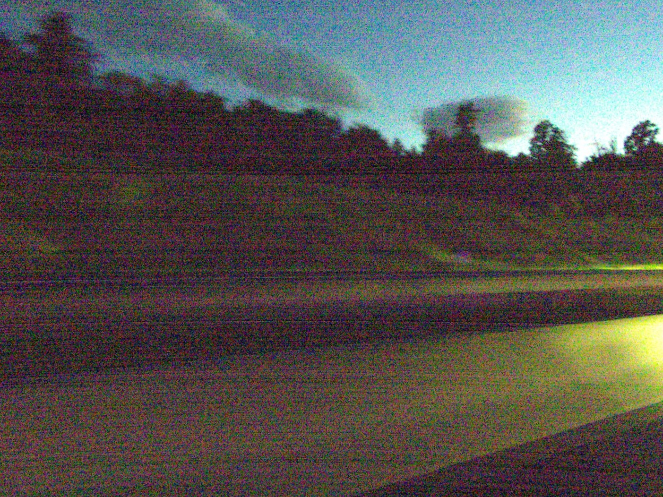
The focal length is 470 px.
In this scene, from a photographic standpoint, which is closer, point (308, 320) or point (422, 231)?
point (308, 320)

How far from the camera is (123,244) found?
23.1 m

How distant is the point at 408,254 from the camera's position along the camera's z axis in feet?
107

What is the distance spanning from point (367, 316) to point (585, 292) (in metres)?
4.64

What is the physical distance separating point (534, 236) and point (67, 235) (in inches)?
1634

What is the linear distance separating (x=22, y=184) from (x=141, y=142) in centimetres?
3273

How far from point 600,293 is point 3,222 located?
24.4m

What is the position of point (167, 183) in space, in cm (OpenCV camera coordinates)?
(-1091, -416, 3011)

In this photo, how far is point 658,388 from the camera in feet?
16.8

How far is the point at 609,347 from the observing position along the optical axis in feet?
16.2

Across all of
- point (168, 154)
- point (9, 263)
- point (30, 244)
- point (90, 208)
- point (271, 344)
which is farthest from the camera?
point (168, 154)

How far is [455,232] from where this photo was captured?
133 ft

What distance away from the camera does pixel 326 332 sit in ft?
14.5

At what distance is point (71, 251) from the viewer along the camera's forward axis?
20975 millimetres

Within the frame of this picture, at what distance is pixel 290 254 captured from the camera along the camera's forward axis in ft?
90.5

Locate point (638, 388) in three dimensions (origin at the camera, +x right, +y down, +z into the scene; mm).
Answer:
(3111, 1364, 4991)

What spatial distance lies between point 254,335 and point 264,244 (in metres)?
23.9

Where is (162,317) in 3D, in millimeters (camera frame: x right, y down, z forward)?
(-1473, 579, 3941)

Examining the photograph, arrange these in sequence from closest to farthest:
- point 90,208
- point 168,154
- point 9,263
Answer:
point 9,263
point 90,208
point 168,154

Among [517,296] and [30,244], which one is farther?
[30,244]

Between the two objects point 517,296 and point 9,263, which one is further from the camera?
point 9,263

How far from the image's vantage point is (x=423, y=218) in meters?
40.5

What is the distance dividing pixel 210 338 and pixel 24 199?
24837mm
